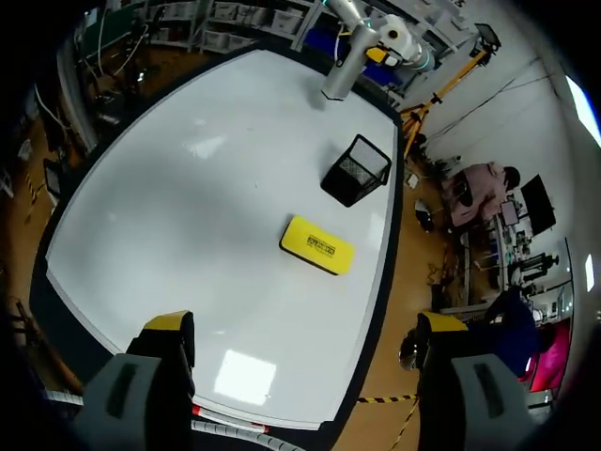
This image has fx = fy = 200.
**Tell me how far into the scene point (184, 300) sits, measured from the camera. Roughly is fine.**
Approximately 21 centimeters.

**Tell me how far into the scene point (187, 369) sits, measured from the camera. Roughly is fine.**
Approximately 5 centimeters.

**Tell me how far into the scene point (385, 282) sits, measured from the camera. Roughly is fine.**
Approximately 34 centimeters.

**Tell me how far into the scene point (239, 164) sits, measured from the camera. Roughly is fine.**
Approximately 31 centimeters.

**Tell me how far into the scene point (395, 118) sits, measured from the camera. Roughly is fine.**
Approximately 62 centimeters.

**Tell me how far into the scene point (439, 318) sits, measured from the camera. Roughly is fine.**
Approximately 7 centimeters.

